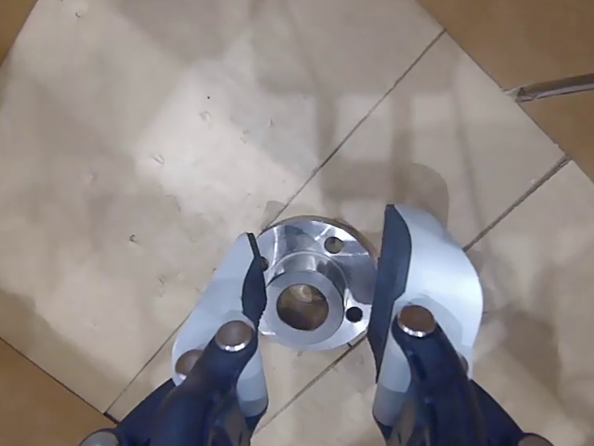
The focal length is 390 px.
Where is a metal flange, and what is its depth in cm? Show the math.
Pixel: (306, 299)
Edges: (315, 216), (320, 350)
Apparent size = √((320 - 315)² + (350 - 216)²) = 134 px
True size ≈ 5.4 cm
Distance from the camera = focal length × true size / apparent size = 390 × 5.4 / 134 = 15.7 cm
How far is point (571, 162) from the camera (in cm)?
13.9
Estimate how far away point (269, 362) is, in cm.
17.2
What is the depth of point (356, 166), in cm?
14.5
